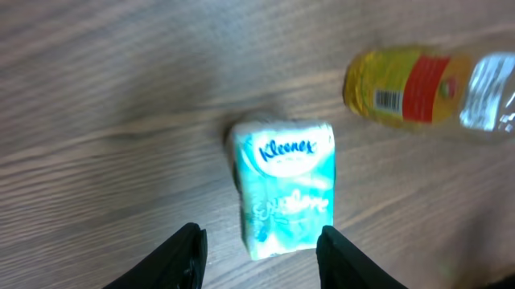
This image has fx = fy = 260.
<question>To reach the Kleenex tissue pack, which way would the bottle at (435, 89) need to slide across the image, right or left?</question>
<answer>left</answer>
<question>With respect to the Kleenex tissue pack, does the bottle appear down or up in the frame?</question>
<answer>up</answer>
